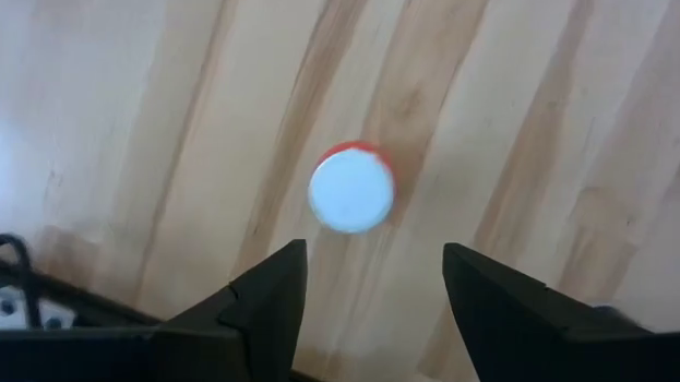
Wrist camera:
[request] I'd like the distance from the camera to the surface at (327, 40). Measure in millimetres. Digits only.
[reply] 200
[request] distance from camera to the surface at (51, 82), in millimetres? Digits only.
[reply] 215
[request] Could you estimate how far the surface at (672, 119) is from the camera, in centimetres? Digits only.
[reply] 19.1
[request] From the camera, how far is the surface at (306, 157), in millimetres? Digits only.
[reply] 209
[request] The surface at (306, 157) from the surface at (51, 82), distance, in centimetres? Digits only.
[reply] 16.3
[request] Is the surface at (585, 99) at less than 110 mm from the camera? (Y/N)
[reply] N
